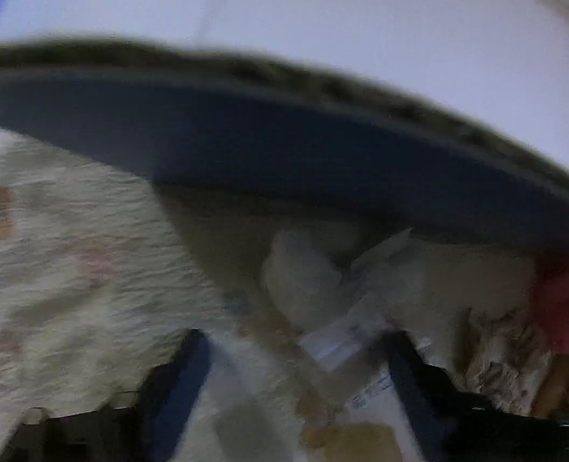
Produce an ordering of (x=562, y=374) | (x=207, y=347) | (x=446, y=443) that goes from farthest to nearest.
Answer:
(x=562, y=374) > (x=207, y=347) > (x=446, y=443)

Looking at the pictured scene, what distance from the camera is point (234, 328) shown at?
12.5cm

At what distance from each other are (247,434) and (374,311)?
0.238 ft

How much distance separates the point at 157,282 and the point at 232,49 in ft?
0.347

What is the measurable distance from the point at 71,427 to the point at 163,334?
0.192 feet

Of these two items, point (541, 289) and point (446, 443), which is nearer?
point (446, 443)

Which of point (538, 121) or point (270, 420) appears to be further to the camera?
point (538, 121)

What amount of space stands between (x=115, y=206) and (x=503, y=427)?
0.502 ft

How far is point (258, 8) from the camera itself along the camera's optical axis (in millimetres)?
135

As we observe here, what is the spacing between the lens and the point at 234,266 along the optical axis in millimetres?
128

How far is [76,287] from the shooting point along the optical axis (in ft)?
0.391

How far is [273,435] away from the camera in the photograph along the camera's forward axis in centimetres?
11.9

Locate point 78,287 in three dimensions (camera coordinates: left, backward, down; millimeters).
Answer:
(87, -119, 23)

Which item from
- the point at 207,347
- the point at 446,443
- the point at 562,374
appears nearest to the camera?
the point at 446,443

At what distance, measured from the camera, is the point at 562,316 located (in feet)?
0.401

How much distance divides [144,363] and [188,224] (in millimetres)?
59

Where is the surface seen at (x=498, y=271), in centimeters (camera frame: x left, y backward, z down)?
(-10.8, -14.3, 1.9)

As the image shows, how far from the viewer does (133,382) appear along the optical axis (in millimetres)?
117

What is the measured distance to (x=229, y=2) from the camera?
133 mm

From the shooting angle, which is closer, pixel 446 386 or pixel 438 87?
pixel 446 386

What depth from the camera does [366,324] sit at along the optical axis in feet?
0.378

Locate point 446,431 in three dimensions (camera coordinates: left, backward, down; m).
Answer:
(-0.040, -0.065, 0.050)

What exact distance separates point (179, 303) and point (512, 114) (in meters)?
0.193
